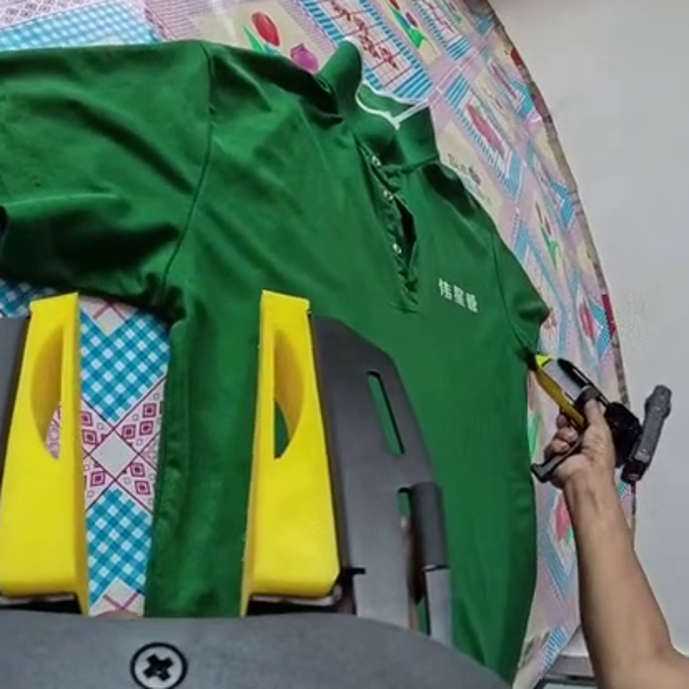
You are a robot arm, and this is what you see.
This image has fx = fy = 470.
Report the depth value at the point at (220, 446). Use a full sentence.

The point at (220, 446) appears at a camera distance of 0.270 m.

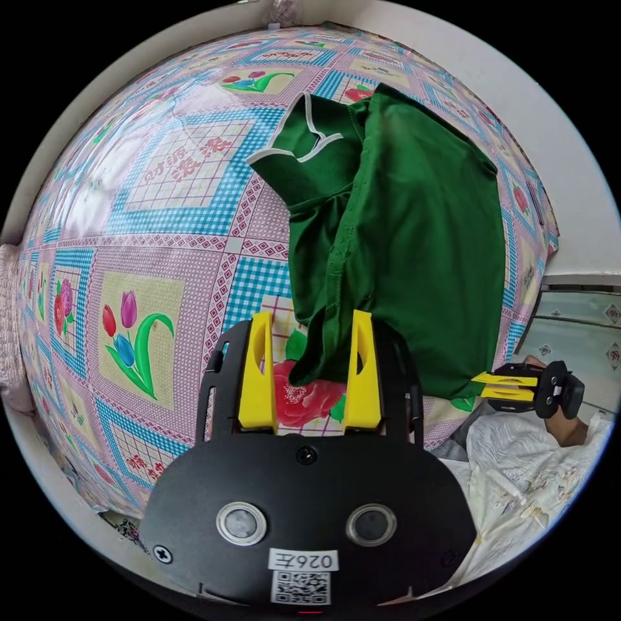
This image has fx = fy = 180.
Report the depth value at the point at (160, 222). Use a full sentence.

The point at (160, 222) appears at a camera distance of 0.168 m.

